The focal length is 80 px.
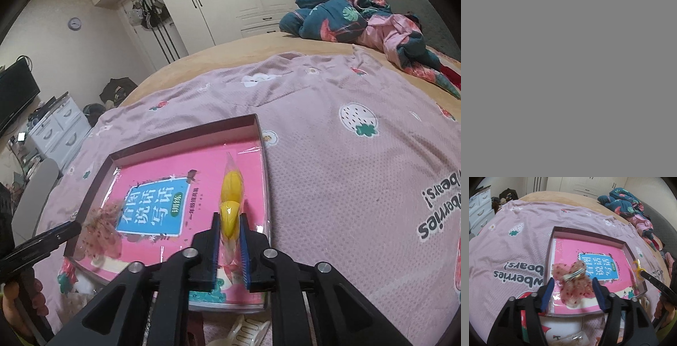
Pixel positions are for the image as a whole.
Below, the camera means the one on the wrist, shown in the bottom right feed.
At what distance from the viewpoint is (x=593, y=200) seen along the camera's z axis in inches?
41.25

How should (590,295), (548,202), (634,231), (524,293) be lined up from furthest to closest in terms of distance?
1. (634,231)
2. (548,202)
3. (590,295)
4. (524,293)

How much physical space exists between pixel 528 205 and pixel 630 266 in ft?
2.036

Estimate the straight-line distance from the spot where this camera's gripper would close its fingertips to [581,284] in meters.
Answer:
0.026

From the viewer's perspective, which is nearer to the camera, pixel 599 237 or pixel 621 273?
pixel 621 273

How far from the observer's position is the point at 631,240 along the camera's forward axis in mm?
387

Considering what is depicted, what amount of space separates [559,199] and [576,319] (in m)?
0.862

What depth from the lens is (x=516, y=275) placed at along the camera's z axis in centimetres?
14.4

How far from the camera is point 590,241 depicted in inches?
10.80

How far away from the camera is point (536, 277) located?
0.516 ft

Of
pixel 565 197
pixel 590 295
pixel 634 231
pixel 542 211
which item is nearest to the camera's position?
pixel 590 295

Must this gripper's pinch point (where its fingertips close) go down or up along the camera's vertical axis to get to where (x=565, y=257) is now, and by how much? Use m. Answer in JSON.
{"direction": "up", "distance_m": 0.041}

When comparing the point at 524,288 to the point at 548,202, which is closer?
the point at 524,288

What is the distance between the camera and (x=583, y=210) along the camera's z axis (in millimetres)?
431

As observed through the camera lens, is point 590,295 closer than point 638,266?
Yes

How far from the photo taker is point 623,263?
10.12 inches

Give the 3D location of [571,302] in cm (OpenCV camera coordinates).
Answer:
(-0.2, 8.0, 13.7)

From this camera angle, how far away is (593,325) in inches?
4.81

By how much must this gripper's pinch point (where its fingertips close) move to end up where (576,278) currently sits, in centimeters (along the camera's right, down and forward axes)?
(0.7, 0.1, 1.7)

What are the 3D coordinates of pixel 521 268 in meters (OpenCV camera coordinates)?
(-0.115, 0.021, 0.154)

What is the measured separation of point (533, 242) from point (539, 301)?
174 millimetres

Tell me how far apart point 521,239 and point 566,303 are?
8.27 inches

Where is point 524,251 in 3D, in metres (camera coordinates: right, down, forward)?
(-0.125, -0.022, 0.178)

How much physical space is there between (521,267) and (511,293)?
64 millimetres

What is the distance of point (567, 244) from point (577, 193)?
2463mm

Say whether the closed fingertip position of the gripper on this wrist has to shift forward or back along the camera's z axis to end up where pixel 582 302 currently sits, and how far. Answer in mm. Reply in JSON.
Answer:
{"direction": "forward", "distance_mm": 21}

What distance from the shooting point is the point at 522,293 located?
129 millimetres
